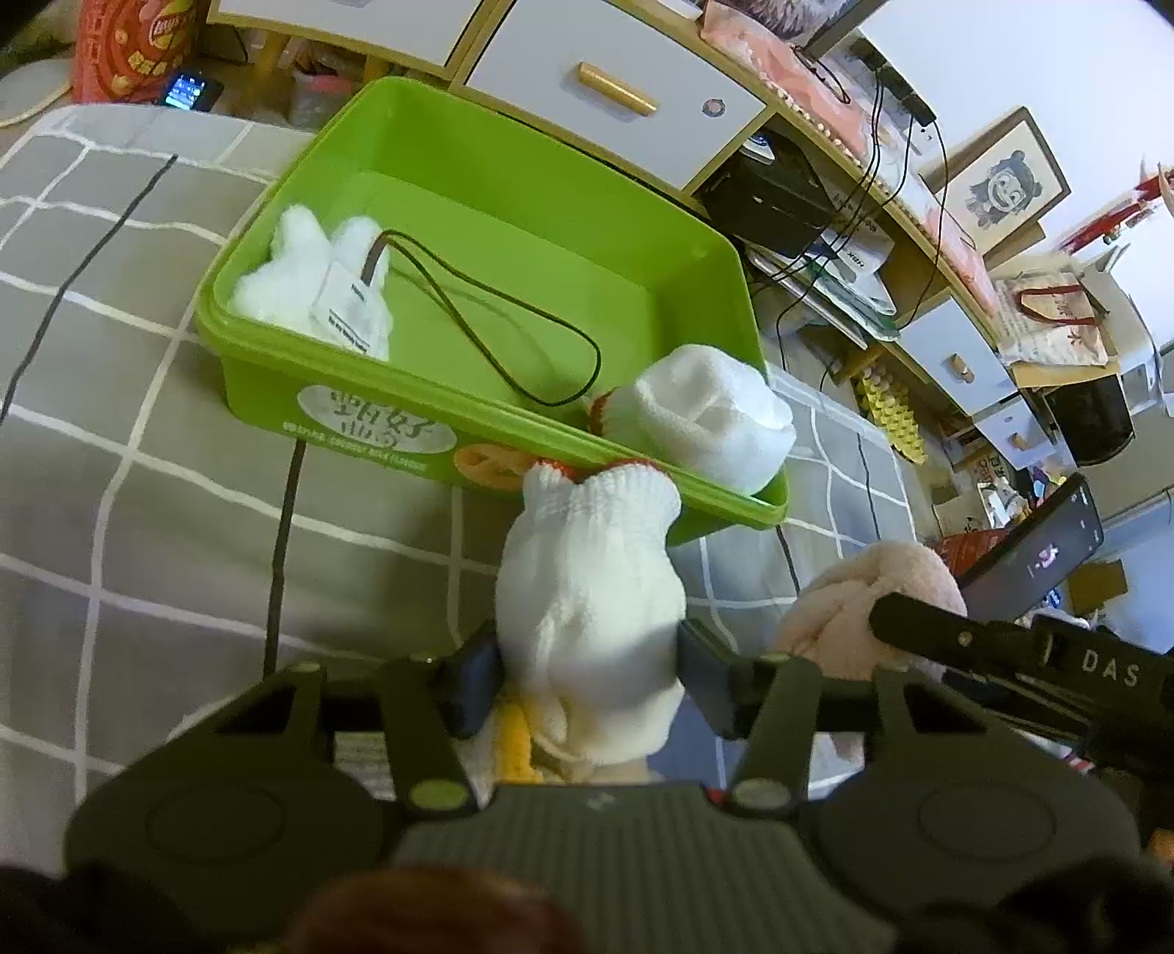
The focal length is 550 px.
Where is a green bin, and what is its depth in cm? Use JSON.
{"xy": [469, 434], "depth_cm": 18.9}
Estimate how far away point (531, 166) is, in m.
0.278
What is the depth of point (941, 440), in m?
1.601
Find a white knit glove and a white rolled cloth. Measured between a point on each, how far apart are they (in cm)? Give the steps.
White knit glove: at (594, 587), depth ≈ 13.6 cm
White rolled cloth: at (712, 425), depth ≈ 19.8 cm
Offset in the image plane ≈ 6.5 cm
Depth offset = 19.8 − 13.6 = 6.2 cm
Total distance = √(offset in the image plane² + depth offset²) = √(6.5² + 6.2²) = 9.0 cm
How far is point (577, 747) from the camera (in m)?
0.135
